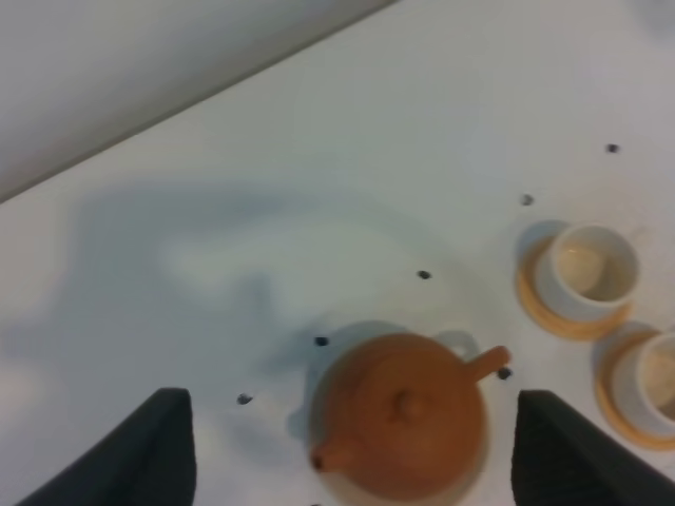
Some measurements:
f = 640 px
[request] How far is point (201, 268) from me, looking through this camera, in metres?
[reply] From the viewpoint of this photo, point (201, 268) is 0.419m away.
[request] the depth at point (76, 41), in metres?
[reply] The distance between the camera and point (76, 41) comes out to 0.413m.
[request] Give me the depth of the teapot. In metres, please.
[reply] The distance between the lens and the teapot is 0.318m.
